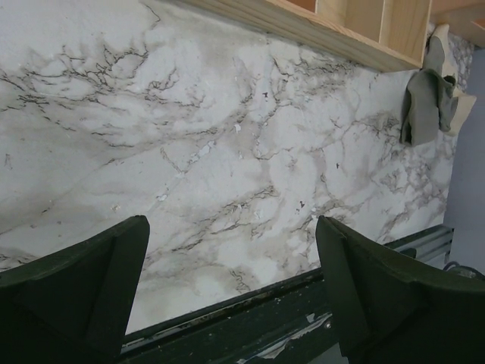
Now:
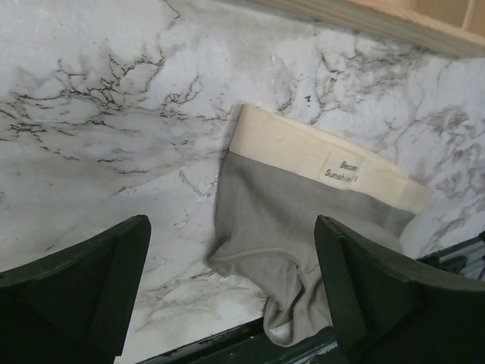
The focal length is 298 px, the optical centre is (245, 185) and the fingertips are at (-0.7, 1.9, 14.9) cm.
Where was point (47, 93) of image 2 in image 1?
[52, 72]
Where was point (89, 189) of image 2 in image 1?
[83, 158]
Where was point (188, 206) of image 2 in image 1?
[168, 181]
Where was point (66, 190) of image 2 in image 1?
[63, 157]
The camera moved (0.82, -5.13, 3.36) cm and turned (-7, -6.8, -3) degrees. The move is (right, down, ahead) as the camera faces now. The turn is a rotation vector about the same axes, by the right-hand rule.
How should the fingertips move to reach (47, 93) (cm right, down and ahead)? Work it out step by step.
Match in image 1: (52, 72)
Lens distortion: small
Corrected for the turn = (52, 72) rotated by (7, 6.8, 3) degrees = (97, 28)
Shift in y = 28 - 93 = -65 px
Pixels from centre = 28 - 185 = -157 px
Depth = (focal length * move down - pixels from centre * move ahead) / shift = (298 * (-5.13) - (-157) * 3.36) / (-65) = (-1528.74 - (-527.52)) / (-65) = -1001.22 / (-65) = 15.4 cm
Right of the camera ≈ -10.4 cm
Down from the camera ≈ -4.8 cm
Offset = (right, down, depth) - fingertips = (-10.4, -4.8, 15.4) - (-0.7, 1.9, 14.9) = (-9.7, -6.7, 0.5) cm
If I closed now, would that point be between the fingertips? no
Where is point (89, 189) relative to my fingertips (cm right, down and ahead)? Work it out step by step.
Match in image 1: (83, 158)
Lens distortion: small
Corrected for the turn = (83, 158) rotated by (7, 6.8, 3) degrees = (126, 116)
Shift in y = 116 - 189 = -73 px
Pixels from centre = 116 - 185 = -69 px
Depth = (focal length * move down - pixels from centre * move ahead) / shift = (298 * (-5.13) - (-69) * 3.36) / (-73) = (-1528.74 - (-231.84)) / (-73) = -1296.9 / (-73) = 17.8 cm
Right of the camera = (x - centre x) * depth / focal length = (89 - 245) * 17.8 / 298 = -9.3 cm
Down from the camera = (y - centre y) * depth / focal length = (189 - 185) * 17.8 / 298 = 0.2 cm
Offset = (right, down, depth) - fingertips = (-9.3, 0.2, 17.8) - (-0.7, 1.9, 14.9) = (-8.6, -1.7, 2.9) cm
If I closed now, would that point be between the fingertips? no
